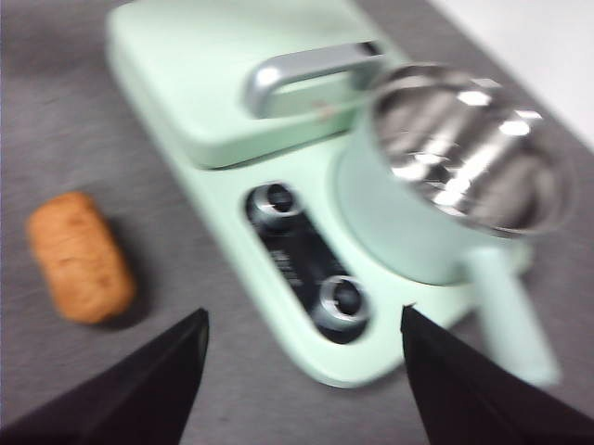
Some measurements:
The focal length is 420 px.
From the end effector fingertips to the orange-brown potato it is 21.0 cm.
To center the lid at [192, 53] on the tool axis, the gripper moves 9.0 cm left and 7.6 cm up.
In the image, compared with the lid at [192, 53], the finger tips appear lower.
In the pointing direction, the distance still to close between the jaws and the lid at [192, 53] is 26.1 cm.
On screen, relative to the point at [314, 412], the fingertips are higher.
